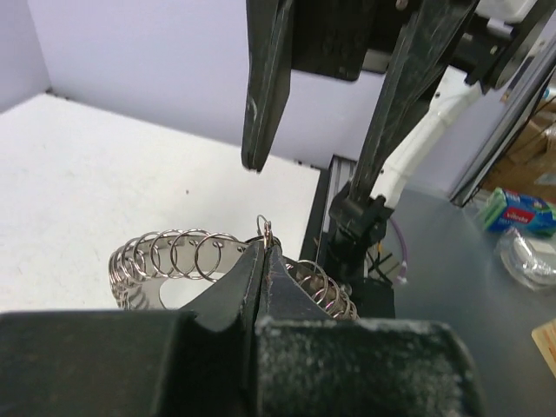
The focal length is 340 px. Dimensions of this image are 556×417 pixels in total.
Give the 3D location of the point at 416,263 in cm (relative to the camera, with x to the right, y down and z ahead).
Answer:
(25.6, 9.4, 62.0)

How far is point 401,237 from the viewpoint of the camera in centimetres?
65.8

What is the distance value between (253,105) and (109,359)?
0.123 metres

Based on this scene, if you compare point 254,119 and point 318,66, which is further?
point 318,66

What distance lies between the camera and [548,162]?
79.1 cm

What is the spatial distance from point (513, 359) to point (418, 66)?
1.849 ft

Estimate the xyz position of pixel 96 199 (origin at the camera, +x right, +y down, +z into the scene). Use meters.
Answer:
(-0.318, -0.023, 0.601)

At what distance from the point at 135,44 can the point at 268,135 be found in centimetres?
76.0

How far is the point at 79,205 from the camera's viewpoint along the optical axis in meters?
0.583

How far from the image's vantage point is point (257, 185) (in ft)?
2.324

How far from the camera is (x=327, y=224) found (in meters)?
0.660

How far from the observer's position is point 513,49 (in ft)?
1.175

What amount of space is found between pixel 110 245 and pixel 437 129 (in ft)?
1.652

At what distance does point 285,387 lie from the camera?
2.9cm

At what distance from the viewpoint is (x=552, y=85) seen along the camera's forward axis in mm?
601

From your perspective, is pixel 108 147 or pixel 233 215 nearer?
pixel 233 215

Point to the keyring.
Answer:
(174,256)

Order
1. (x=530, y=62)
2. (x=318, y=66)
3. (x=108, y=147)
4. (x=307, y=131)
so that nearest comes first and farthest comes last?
(x=318, y=66)
(x=530, y=62)
(x=108, y=147)
(x=307, y=131)
